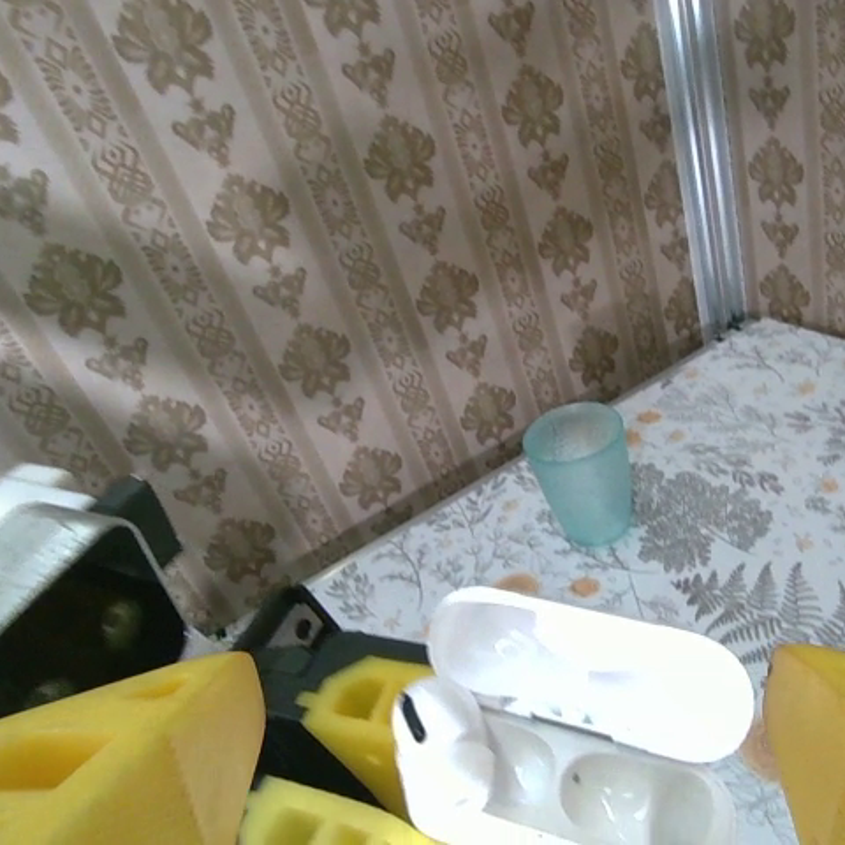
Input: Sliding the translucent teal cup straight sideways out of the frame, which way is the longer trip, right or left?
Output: left
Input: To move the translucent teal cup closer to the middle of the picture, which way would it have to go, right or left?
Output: left
